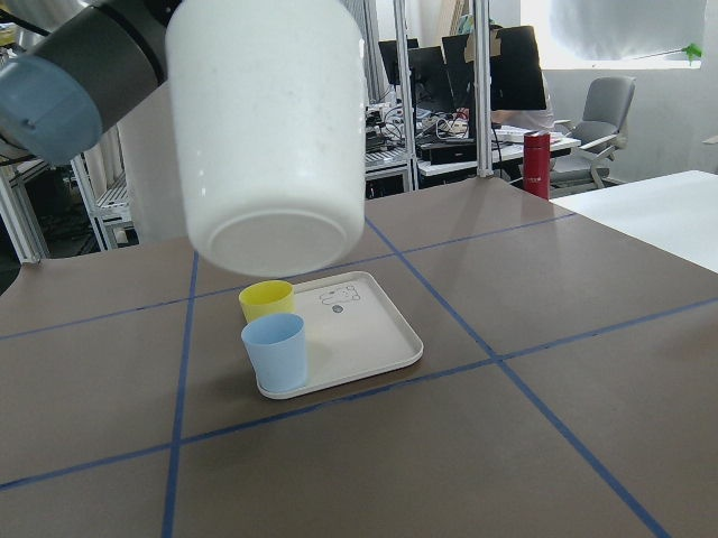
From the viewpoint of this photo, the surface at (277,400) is 63.7 cm away.
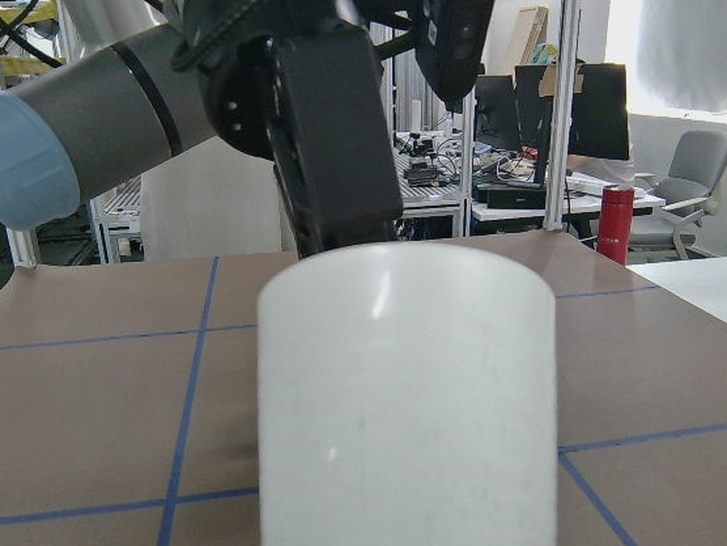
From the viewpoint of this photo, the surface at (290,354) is 18.4 cm away.
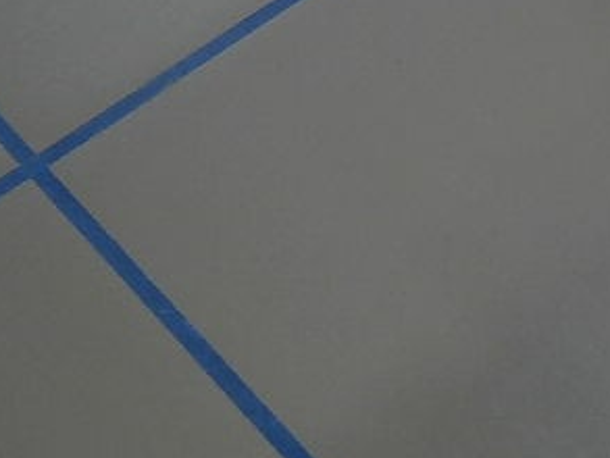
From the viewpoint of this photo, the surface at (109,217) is 47.6 cm away.
